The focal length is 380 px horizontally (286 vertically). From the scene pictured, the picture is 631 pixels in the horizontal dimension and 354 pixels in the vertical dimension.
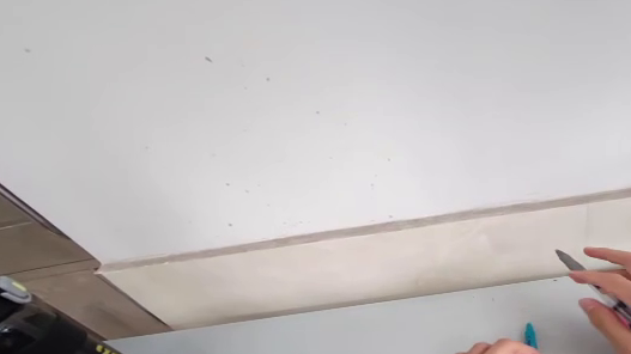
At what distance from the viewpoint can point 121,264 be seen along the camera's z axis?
21.91 inches

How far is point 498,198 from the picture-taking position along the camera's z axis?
15.39 inches

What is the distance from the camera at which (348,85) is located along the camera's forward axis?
38.4 cm

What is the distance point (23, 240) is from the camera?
0.80 metres

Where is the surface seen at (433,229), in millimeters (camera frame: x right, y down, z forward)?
(130, 73, 419)

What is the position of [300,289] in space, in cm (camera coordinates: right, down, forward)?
(-2.5, 19.2, 49.5)

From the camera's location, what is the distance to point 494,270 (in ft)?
1.33

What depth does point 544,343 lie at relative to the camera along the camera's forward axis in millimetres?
300

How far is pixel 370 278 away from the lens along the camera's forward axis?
0.46 meters

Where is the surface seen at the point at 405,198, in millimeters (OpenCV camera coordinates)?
(96, 27, 421)

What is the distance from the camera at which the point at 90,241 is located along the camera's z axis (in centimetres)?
54.9

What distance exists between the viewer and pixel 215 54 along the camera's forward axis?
0.40 meters

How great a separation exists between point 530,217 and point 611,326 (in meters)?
0.19
